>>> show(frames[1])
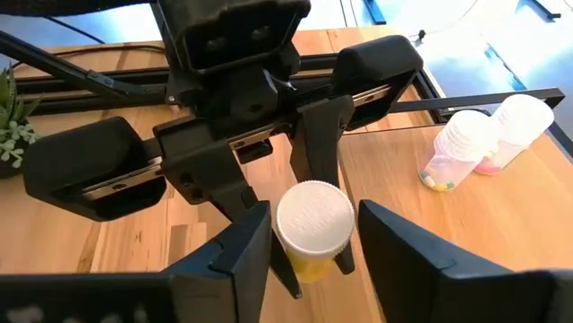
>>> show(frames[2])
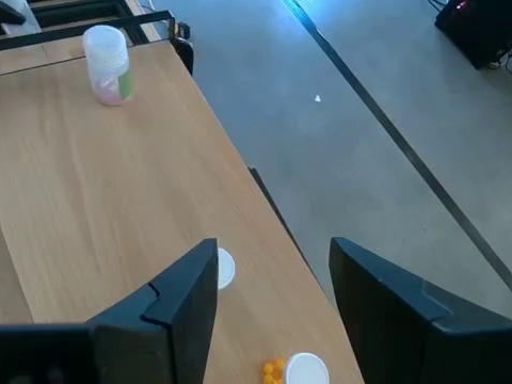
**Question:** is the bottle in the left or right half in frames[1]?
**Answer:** right

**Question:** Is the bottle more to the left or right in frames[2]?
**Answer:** left

